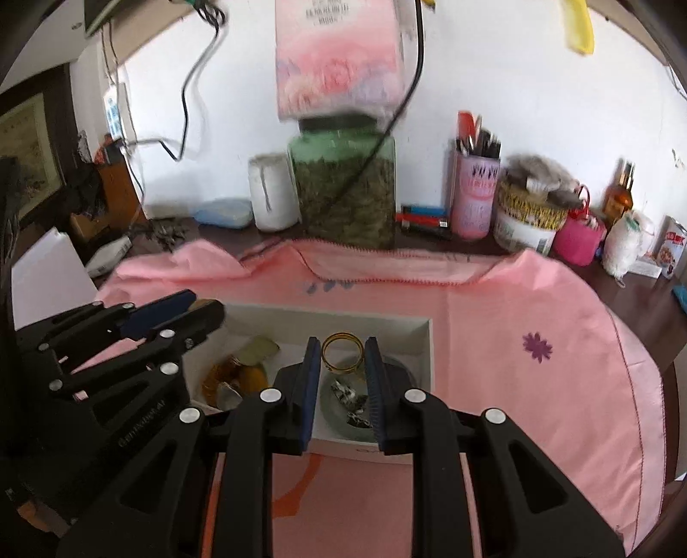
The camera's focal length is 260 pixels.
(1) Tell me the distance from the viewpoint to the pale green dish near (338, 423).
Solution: About 166 mm.
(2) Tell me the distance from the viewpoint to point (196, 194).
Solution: About 480 mm.
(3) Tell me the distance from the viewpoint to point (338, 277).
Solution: About 290 mm.
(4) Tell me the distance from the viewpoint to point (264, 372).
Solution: About 193 mm.
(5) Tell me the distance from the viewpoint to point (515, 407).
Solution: About 155 mm.
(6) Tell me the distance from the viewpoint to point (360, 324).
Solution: About 195 mm.
